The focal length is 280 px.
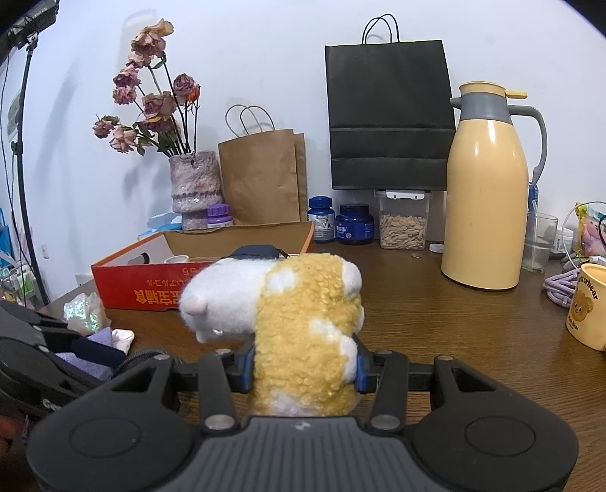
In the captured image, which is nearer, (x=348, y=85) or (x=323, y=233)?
(x=348, y=85)

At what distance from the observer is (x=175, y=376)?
84mm

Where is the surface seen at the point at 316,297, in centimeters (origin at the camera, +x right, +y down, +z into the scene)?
(0.6, 1.0, 12.5)

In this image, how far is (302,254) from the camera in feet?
0.49

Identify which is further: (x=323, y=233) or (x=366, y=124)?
(x=323, y=233)

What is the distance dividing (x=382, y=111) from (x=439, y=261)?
0.31 meters

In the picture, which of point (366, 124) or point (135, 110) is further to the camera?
point (135, 110)

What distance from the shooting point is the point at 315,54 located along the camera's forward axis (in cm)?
53.9

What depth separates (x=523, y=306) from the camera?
303mm

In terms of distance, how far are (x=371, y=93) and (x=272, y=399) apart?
0.57 meters

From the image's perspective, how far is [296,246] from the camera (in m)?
0.54

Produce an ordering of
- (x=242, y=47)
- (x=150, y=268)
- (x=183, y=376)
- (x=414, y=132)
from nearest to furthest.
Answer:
(x=183, y=376) → (x=150, y=268) → (x=414, y=132) → (x=242, y=47)

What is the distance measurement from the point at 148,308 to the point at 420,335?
0.35 m

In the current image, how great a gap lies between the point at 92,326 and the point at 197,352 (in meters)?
0.16

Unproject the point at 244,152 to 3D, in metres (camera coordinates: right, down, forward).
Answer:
(-0.141, -0.287, 0.613)

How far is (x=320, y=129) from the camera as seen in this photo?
0.61 metres

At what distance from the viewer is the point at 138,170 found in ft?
2.57

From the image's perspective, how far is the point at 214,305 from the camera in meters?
0.14

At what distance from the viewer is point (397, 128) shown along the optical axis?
47.5 cm

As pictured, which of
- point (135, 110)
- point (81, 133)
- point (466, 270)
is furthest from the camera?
point (81, 133)

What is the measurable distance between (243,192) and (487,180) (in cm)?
52.3

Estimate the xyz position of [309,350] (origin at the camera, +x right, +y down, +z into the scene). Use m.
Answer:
(0.002, 0.029, 0.105)
